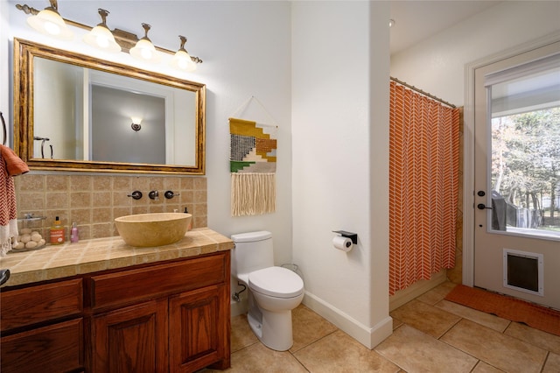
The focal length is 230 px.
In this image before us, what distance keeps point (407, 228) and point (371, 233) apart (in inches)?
25.7

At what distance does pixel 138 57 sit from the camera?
1.55 metres

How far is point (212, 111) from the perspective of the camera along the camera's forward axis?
1.87 metres

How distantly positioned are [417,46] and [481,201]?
2.06 metres

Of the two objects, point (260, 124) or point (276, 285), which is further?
point (260, 124)

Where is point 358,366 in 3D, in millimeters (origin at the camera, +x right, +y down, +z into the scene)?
(493, 1131, 1418)

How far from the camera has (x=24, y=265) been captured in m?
0.98

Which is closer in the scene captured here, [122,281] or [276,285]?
[122,281]

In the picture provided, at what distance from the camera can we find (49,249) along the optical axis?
1.22 metres

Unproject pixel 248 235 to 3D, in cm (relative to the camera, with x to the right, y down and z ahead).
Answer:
(-26, 42, 192)

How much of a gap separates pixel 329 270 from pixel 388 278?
1.46 feet

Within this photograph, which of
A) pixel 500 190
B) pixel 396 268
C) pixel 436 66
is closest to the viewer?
pixel 396 268

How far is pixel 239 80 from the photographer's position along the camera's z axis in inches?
78.6

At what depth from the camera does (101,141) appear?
4.83 feet

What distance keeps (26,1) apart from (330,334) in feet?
9.58

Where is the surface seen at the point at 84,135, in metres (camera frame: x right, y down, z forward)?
(-1.24, -0.32, 1.43)

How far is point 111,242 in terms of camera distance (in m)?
1.38

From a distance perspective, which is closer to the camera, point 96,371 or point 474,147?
point 96,371

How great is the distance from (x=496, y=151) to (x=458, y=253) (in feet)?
3.80

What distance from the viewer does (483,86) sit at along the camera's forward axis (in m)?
2.36

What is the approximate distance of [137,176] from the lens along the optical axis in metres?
1.58

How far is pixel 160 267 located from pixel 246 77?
1.68 metres

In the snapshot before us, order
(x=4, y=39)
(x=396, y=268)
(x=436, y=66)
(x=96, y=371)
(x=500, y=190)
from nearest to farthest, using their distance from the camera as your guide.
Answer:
(x=96, y=371), (x=4, y=39), (x=396, y=268), (x=500, y=190), (x=436, y=66)
